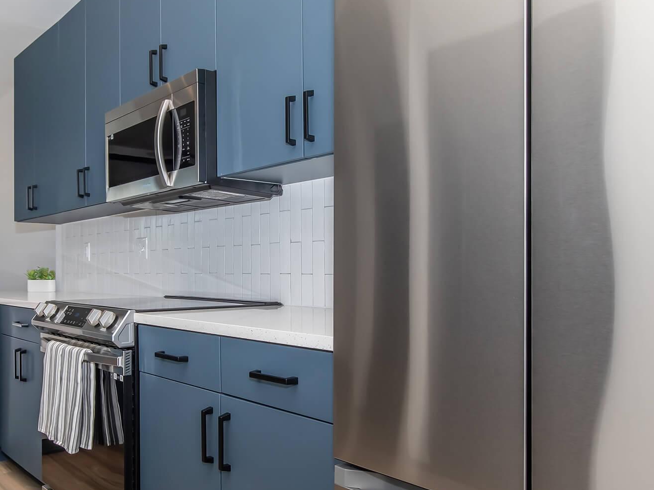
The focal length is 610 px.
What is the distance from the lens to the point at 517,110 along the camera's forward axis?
916mm

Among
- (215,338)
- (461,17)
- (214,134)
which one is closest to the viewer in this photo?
(461,17)

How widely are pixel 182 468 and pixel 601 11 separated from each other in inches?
57.6

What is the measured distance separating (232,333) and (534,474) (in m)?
0.84

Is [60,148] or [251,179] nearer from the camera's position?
[251,179]

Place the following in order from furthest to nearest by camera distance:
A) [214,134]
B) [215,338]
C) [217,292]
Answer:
[217,292], [214,134], [215,338]

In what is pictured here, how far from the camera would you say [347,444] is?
1144mm

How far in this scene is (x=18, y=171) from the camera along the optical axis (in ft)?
10.8

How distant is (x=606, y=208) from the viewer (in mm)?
826

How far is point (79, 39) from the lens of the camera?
2727 millimetres

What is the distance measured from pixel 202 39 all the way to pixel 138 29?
486 mm

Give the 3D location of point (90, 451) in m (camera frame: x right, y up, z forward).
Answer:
(-0.81, -0.72, 1.97)

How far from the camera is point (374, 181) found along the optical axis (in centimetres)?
110

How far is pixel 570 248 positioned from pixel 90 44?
2.42 m

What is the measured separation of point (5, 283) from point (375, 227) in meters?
4.22

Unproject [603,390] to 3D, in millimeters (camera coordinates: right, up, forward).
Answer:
(335, -183, 815)

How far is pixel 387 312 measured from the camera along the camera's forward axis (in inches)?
41.8

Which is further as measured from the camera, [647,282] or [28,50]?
[28,50]

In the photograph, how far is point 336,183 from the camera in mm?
1181

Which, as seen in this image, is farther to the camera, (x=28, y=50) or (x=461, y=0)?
(x=28, y=50)

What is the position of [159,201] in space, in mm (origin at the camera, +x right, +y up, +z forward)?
(-654, 170, 2317)

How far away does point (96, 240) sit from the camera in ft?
10.9

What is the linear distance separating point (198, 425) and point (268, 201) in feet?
3.11
